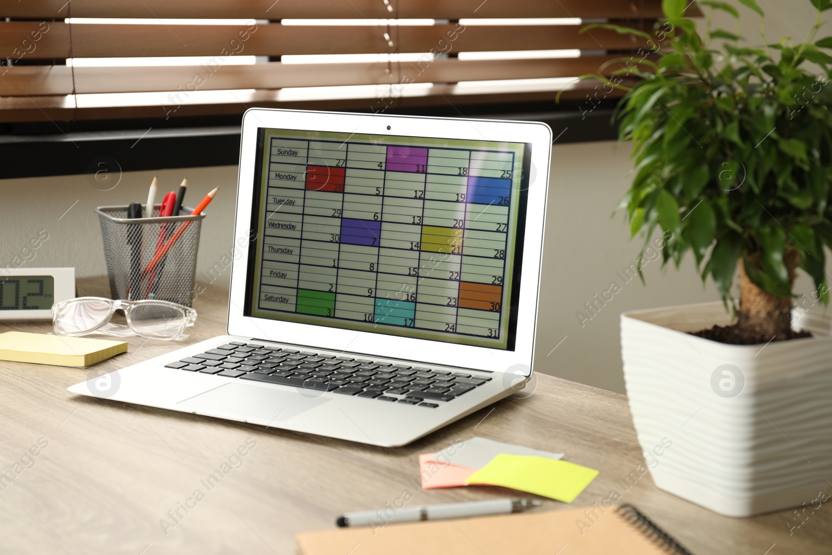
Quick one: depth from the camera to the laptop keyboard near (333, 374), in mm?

922 mm

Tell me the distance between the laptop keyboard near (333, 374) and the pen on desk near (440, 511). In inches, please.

9.2 in

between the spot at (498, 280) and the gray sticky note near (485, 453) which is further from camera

the spot at (498, 280)

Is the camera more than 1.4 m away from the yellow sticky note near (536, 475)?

no

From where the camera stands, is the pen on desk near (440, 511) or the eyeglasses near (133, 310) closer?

the pen on desk

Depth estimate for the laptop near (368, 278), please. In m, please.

0.992 m

